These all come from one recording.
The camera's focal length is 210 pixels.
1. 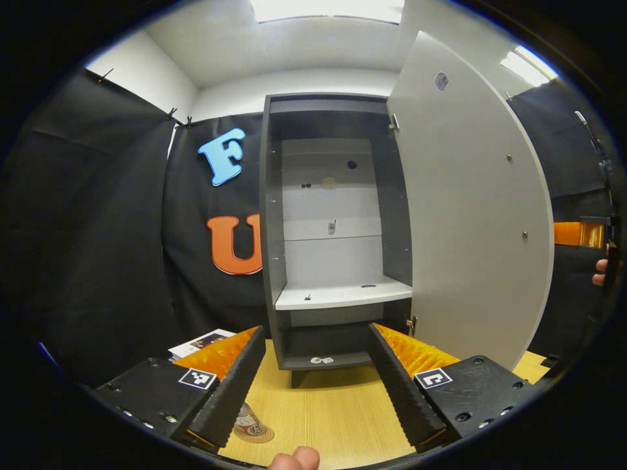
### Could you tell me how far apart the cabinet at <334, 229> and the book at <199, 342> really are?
0.656 metres

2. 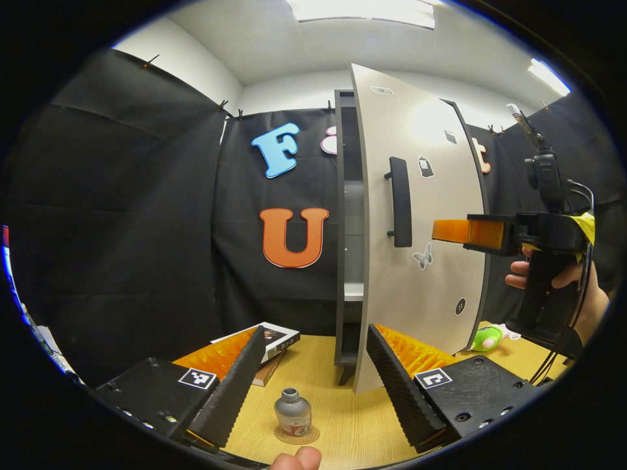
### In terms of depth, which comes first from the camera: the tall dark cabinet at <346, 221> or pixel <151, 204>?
The tall dark cabinet at <346, 221>

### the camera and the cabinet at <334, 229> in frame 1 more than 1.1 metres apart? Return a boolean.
False

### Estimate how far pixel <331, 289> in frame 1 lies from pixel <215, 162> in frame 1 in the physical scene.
0.904 metres

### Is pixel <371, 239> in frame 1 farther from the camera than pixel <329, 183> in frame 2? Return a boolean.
False

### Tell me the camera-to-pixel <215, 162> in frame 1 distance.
0.945 metres

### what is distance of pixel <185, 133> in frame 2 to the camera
0.761 metres

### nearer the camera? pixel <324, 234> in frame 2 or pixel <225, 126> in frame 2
Pixel <324, 234> in frame 2

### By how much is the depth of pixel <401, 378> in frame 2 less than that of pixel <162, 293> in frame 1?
0.664 metres

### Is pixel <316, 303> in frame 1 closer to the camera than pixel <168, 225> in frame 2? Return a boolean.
True

